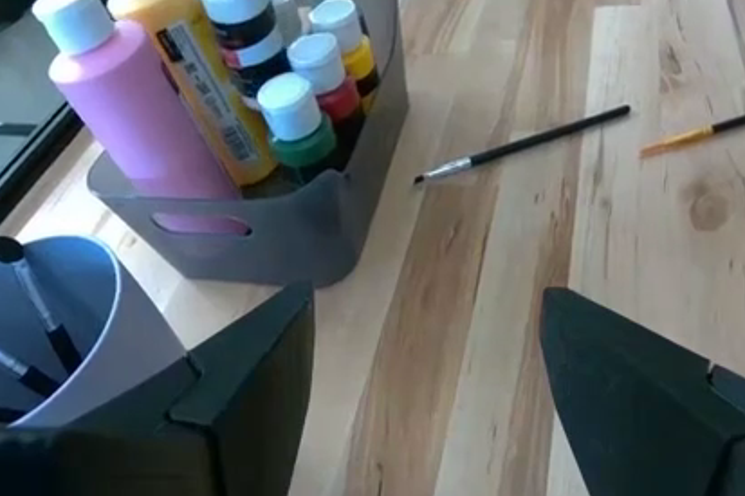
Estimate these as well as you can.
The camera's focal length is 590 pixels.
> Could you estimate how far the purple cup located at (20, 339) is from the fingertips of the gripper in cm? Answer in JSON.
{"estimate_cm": 17.7}
